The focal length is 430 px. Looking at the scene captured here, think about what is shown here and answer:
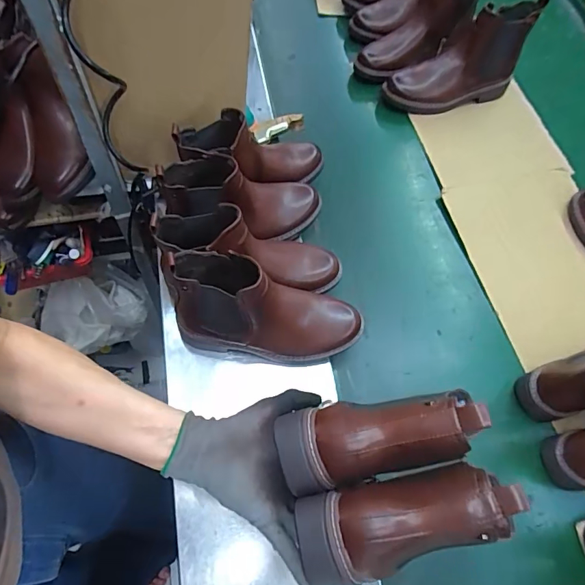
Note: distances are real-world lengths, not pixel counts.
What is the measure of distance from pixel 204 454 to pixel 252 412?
0.185 ft

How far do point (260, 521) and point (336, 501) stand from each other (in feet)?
0.219

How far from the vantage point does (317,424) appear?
380mm

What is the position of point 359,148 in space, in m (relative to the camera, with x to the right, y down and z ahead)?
(0.138, -0.303, 0.957)

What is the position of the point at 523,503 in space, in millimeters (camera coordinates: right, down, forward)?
(158, 147, 310)

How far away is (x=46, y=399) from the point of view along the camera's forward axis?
0.349 metres

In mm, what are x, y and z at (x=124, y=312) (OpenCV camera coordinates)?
(-390, 50, 972)

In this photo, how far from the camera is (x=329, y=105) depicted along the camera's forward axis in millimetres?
986

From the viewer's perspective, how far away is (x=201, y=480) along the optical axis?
0.357 meters

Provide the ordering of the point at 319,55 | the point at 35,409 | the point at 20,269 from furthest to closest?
the point at 319,55, the point at 20,269, the point at 35,409

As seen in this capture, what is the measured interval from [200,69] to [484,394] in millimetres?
677

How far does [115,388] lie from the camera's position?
367 millimetres

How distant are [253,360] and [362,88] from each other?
0.661m

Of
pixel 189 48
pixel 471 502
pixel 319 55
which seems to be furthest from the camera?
pixel 319 55

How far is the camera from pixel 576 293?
30.71 inches

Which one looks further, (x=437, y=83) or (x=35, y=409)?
(x=437, y=83)

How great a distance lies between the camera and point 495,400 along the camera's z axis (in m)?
0.670

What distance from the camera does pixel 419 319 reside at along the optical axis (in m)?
0.735

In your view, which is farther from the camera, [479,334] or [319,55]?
[319,55]

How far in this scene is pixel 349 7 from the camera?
1.067 meters

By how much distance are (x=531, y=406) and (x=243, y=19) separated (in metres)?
0.683

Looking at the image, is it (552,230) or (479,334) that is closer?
(479,334)

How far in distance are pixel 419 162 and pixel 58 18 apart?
2.043 feet
